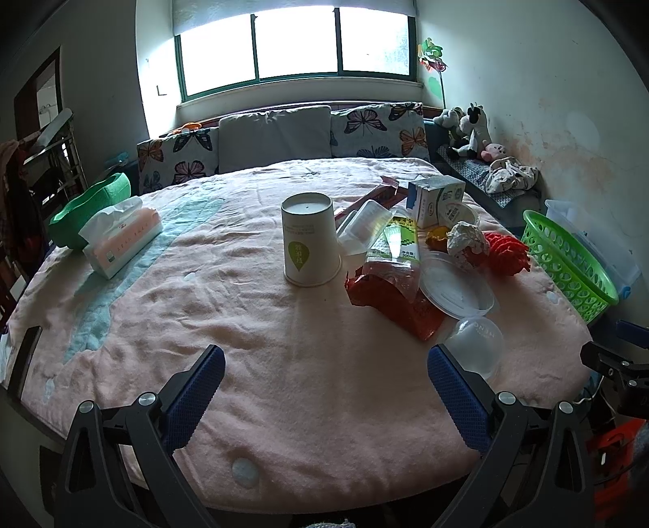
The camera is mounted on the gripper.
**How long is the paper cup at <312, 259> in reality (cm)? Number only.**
10.2

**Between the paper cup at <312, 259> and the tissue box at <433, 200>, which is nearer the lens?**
paper cup

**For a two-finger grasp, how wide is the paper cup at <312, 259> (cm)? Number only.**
5.4

